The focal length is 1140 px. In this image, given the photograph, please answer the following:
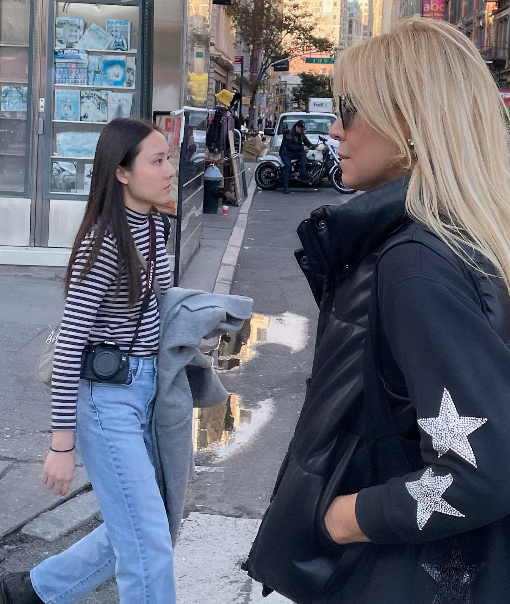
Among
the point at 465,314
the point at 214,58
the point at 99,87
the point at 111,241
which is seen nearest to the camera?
the point at 465,314

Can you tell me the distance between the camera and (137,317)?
345cm

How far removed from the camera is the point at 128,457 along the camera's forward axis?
3.40m

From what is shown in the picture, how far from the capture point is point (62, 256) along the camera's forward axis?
11663mm

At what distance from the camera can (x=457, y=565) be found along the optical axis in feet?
5.64

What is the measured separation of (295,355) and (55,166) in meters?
4.07

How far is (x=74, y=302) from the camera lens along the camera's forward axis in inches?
133

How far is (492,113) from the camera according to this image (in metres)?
1.90

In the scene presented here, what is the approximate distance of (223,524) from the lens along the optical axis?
5104 mm

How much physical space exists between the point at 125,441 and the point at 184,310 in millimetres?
442

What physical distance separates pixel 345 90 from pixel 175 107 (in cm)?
784

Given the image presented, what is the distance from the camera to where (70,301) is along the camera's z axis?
339 centimetres

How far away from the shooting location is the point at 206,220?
62.4ft

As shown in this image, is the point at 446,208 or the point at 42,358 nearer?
the point at 446,208

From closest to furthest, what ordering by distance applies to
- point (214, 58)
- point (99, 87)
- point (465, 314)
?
point (465, 314) → point (99, 87) → point (214, 58)

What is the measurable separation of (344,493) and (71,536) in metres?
3.33

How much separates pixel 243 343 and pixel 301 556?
740 cm

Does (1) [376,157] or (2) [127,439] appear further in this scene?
(2) [127,439]

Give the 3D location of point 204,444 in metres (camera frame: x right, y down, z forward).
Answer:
(-0.28, 0.79, 6.36)

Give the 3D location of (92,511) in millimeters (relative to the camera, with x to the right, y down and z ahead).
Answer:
(-718, 923, 5124)

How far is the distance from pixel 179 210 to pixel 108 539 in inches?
281

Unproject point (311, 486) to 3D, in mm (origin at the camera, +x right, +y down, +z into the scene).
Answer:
(89, 289, 1807)
